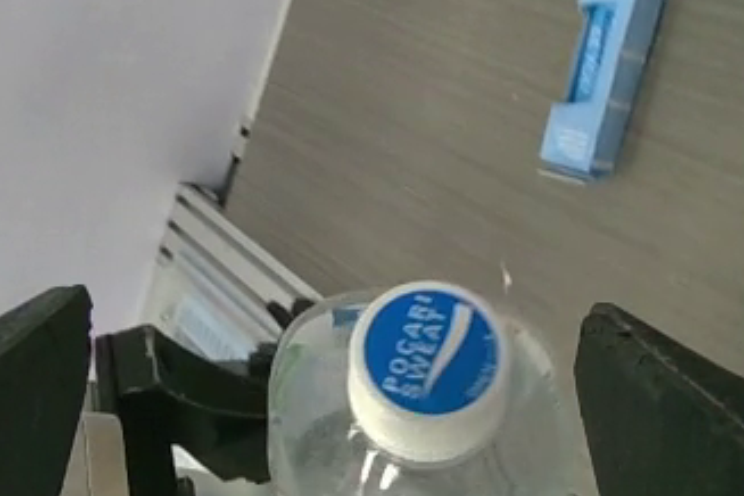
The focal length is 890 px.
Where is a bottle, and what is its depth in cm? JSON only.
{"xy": [419, 426], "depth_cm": 16.6}
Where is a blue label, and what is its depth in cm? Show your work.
Pixel: (428, 349)
Edges: (385, 304), (478, 397)
Span in pixels = √((478 − 385)² + (397 − 304)²) = 132 px
Physical span ≈ 2.5 cm
Distance from the camera = focal length × physical span ÷ span in pixels = 890 × 2.5 ÷ 132 = 16.9 cm
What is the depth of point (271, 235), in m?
0.802
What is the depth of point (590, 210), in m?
0.573
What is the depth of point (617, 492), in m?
0.125
